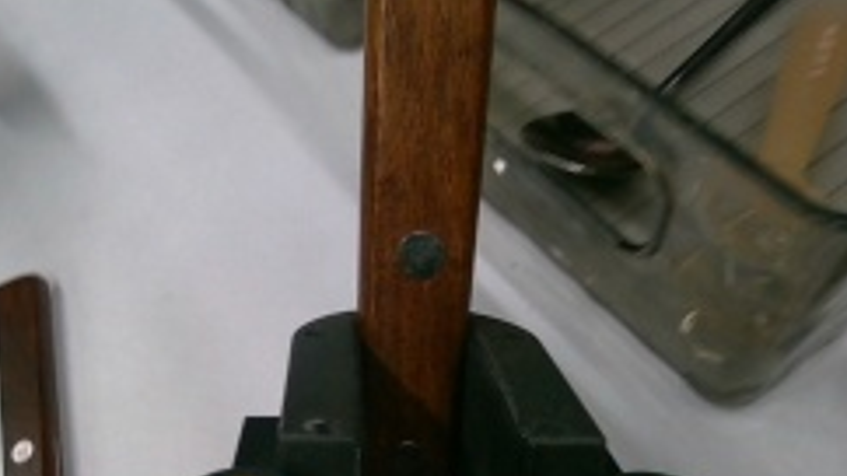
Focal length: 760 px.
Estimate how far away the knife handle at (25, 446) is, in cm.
21.7
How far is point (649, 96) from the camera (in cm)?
14.3
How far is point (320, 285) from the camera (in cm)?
22.7
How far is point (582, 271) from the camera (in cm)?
20.3
